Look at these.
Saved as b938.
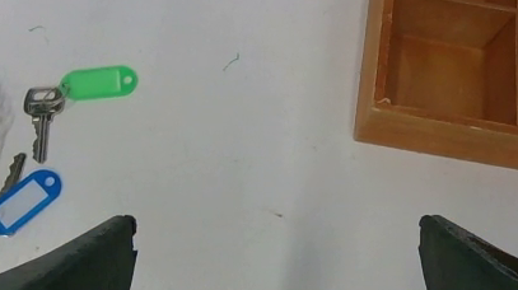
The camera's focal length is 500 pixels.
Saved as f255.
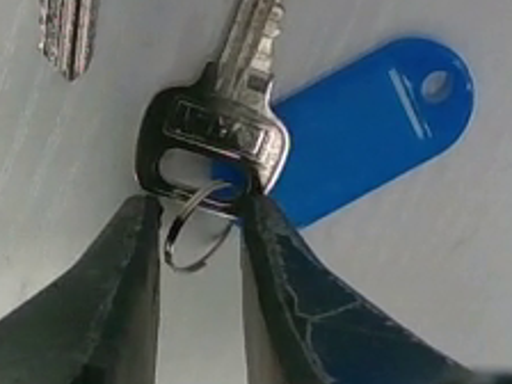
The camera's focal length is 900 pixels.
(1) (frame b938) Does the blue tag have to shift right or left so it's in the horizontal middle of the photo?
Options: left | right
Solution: right
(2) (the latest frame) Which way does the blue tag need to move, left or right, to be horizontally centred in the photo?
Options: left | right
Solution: left
